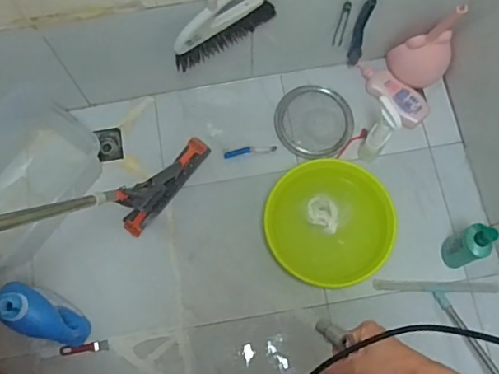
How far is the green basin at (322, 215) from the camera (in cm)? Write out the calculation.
Edge pixels: (263, 223), (397, 223)
Actual span across the line of sight ≈ 38.9 cm
Apparent span = 397 - 263 = 134 px
Focal length ≈ 520 px
Depth = focal length × actual span / apparent span = 520 × 38.9 / 134 = 151.0 cm
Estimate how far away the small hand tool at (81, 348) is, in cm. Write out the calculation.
Edge pixels: (59, 351), (109, 344)
Actual span across the line of sight ≈ 14.2 cm
Apparent span = √((109 - 59)² + (351 - 344)²) = 50 px
Depth = focal length × actual span / apparent span = 520 × 14.2 / 50 = 147.7 cm
